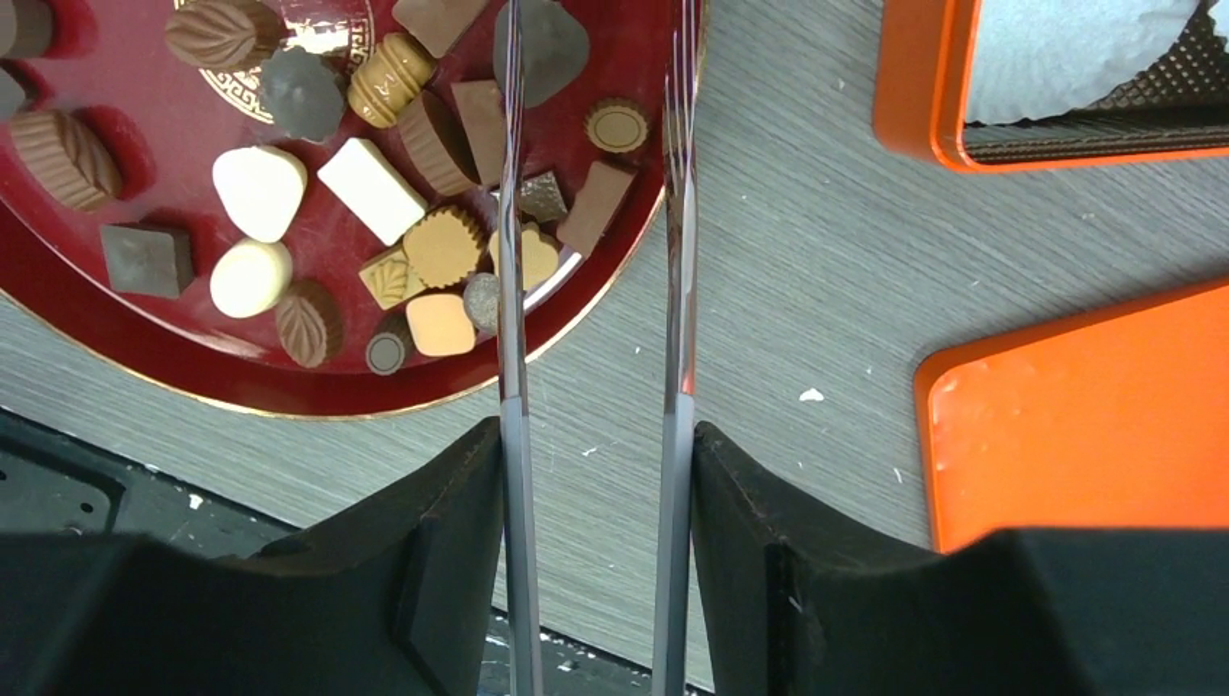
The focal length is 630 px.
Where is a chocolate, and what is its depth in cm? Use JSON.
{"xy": [65, 158], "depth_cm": 22.3}
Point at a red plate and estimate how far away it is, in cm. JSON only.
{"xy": [168, 115], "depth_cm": 23.6}
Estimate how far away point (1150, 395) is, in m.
0.279
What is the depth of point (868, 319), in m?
0.271
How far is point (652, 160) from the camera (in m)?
0.226
